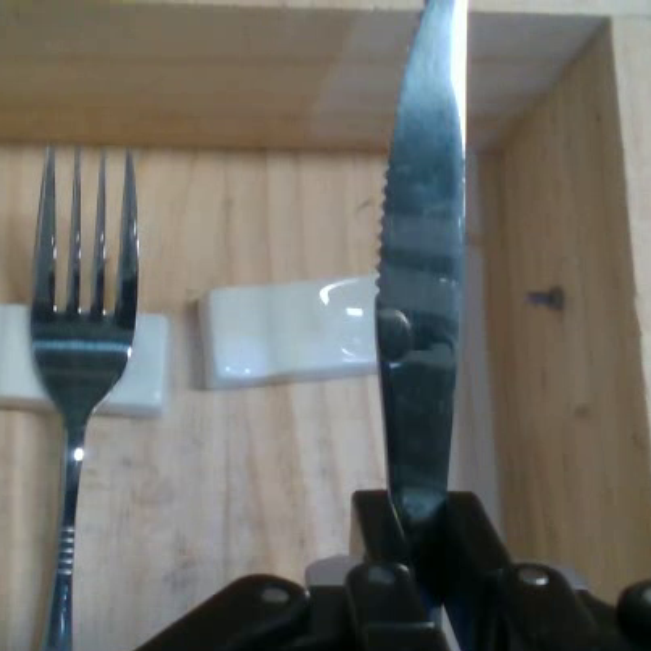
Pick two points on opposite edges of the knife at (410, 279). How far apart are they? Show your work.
Physical size: about 1.4 cm
Edges: (378, 278), (462, 282)
Size in the image = sqrt((462 - 378)^2 + (282 - 278)^2) = 84 px
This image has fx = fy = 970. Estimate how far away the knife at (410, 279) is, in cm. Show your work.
Depth = focal length * physical size / size in the image = 970 * 1.4 / 84 = 16.2 cm
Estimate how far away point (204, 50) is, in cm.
28.1
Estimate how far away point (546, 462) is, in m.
0.305
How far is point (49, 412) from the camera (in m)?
0.319
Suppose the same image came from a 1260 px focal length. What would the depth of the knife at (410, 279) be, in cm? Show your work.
Depth = focal length * physical size / size in the image = 1260 * 1.4 / 84 = 21.0 cm
